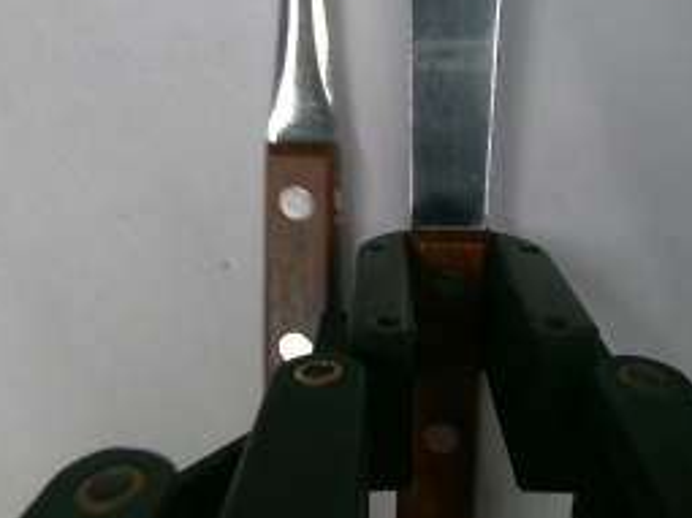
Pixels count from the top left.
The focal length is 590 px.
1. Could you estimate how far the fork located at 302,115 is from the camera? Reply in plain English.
It's 109 mm away.
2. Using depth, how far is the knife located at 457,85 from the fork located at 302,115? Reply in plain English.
Approximately 34 mm.
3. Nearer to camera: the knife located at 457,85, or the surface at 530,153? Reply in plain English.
The knife located at 457,85 is closest.
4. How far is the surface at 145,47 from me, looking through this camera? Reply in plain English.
It's roughly 112 mm from the lens.
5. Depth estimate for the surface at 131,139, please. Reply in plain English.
Around 115 mm.
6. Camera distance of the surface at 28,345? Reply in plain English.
Approximately 127 mm.
